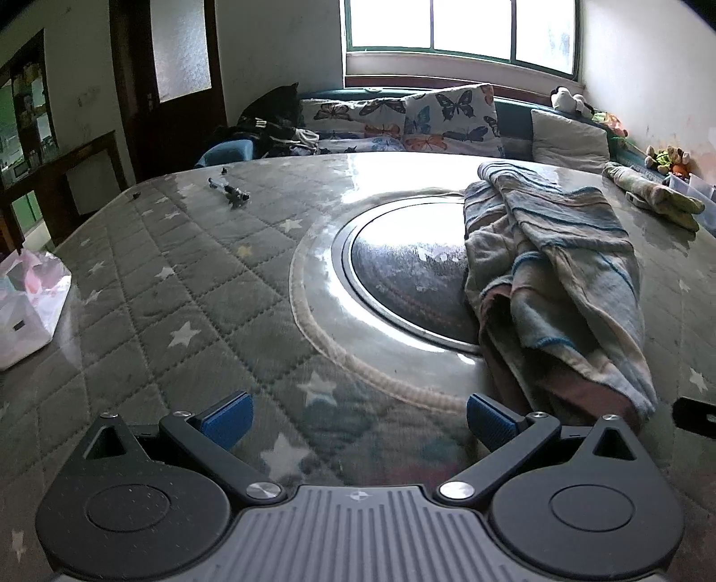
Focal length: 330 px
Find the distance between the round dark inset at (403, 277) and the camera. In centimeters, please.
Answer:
about 25.9 centimeters
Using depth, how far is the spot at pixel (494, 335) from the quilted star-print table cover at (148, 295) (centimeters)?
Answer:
about 26.9 centimeters
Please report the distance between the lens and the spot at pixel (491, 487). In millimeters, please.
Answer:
about 61 millimeters
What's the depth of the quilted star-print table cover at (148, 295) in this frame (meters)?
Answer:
about 0.239 meters
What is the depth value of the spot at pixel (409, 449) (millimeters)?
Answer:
about 147 millimeters
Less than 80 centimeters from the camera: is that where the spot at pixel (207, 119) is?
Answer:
no
